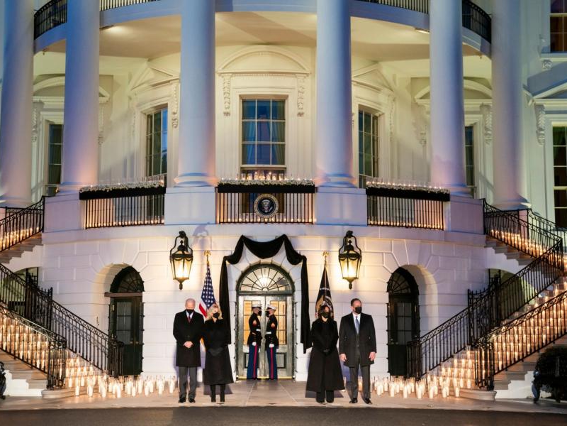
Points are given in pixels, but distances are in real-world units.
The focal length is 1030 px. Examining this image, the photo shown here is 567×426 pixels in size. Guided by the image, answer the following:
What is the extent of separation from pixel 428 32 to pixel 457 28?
106 centimetres

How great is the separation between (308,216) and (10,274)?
25.6 ft

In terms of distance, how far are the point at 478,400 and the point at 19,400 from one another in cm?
914

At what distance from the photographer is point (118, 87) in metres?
35.1

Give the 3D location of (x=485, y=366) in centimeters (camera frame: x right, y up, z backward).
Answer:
(416, -316, -2129)

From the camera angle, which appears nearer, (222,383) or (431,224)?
(222,383)

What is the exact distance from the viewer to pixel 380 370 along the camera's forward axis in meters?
26.1

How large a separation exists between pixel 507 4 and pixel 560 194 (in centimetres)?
690

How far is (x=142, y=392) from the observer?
2255cm

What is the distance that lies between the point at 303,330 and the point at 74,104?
31.4 feet

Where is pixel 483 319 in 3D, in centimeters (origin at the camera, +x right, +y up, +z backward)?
(528, -282, -2733)

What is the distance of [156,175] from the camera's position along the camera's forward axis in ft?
108

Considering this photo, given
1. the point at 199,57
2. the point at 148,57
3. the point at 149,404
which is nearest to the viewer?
the point at 149,404

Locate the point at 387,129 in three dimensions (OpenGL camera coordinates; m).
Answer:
(3.43, 2.75, -34.11)

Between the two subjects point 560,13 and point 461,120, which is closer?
point 461,120

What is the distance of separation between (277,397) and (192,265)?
20.9ft

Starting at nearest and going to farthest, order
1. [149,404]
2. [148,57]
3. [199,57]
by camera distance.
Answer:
[149,404] → [199,57] → [148,57]

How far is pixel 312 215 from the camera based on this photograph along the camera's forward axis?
26310 millimetres

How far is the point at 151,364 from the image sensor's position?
85.0 ft

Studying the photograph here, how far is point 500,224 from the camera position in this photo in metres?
29.9

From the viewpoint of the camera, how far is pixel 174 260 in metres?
25.5

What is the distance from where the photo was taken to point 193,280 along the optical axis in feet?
85.0

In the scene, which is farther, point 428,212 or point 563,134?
point 563,134
